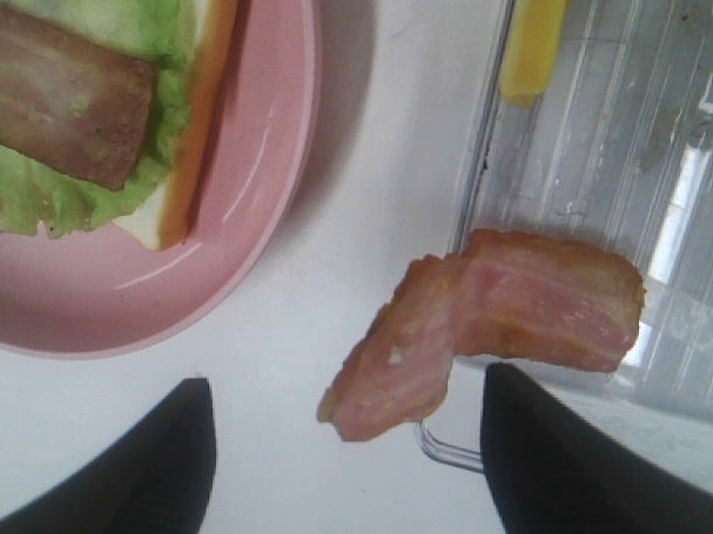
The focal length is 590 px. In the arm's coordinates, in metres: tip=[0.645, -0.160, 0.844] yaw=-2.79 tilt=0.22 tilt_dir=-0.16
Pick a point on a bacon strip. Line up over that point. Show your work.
Bacon strip: pixel (59, 99)
Going straight down, the gripper lands at: (347, 387)
Offset right in the image ≈ -0.100 m
Offset up in the image ≈ 0.061 m
Image right, in the arm's axes = (cos(yaw), sin(yaw)) = (cos(-2.79), sin(-2.79)) = (-0.939, -0.344)
Image up, in the arm's axes = (-sin(yaw), cos(yaw)) = (0.344, -0.939)
Move = offset right · image right + offset up · image up = -0.100 · (-0.939, -0.344) + 0.061 · (0.344, -0.939) = (0.115, -0.023) m
New position = tip + move = (0.645, -0.160) + (0.115, -0.023) = (0.760, -0.183) m
Distance to move = √(0.115² + (-0.023)²) = 0.117 m
Lined up before the move (within 0.02 m)? 0.117 ≥ 0.02, so no
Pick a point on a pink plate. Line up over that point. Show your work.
Pink plate: pixel (85, 293)
Going straight down, the gripper lands at: (347, 387)
Offset right in the image ≈ -0.115 m
Offset up in the image ≈ -0.011 m (measured in the arm's xy plane; from this camera angle, the point appears above the landing spot)
Image right, in the arm's axes = (cos(yaw), sin(yaw)) = (cos(-2.79), sin(-2.79)) = (-0.939, -0.344)
Image up, in the arm's axes = (-sin(yaw), cos(yaw)) = (0.344, -0.939)
Move = offset right · image right + offset up · image up = -0.115 · (-0.939, -0.344) + (-0.011) · (0.344, -0.939) = (0.104, 0.050) m
New position = tip + move = (0.645, -0.160) + (0.104, 0.050) = (0.749, -0.110) m
Distance to move = √(0.104² + 0.050²) = 0.115 m
Lined up before the move (within 0.02 m)? 0.115 ≥ 0.02, so no
